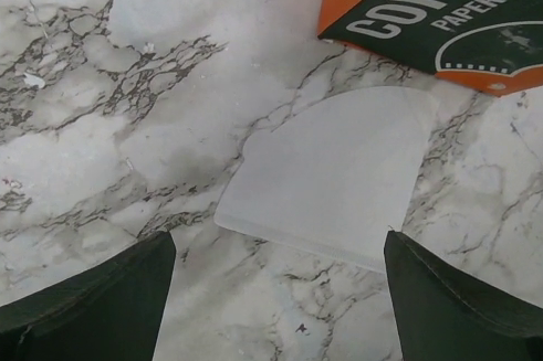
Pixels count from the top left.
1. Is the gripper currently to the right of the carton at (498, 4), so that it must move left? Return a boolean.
False
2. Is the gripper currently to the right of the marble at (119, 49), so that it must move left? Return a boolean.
True
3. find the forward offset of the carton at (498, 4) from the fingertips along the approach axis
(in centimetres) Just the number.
9.0
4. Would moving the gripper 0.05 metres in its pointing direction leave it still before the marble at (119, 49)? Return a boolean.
True
